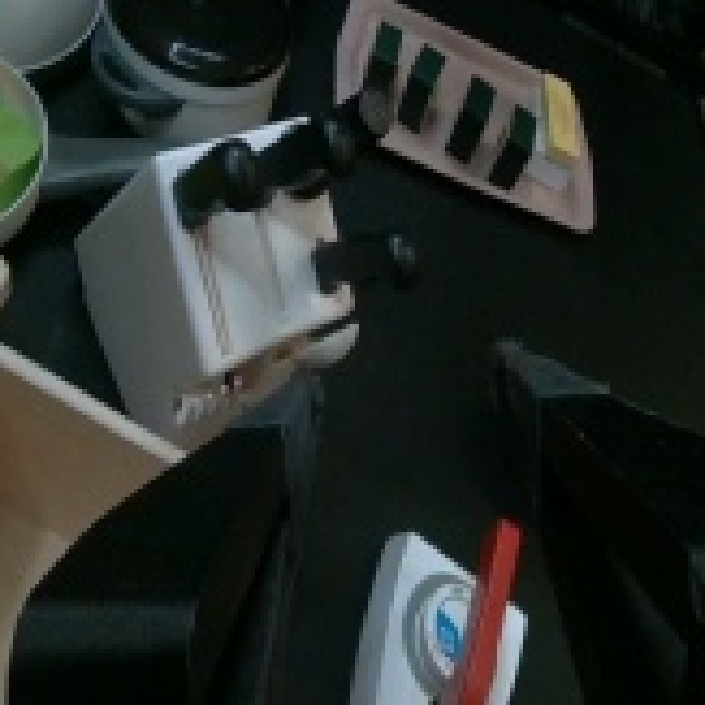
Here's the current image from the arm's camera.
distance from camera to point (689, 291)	42.7 cm
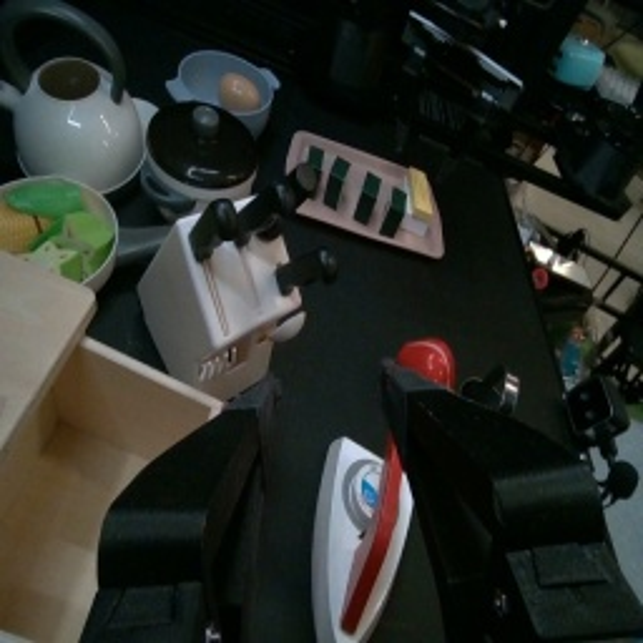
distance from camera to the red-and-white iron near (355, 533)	24.1 cm
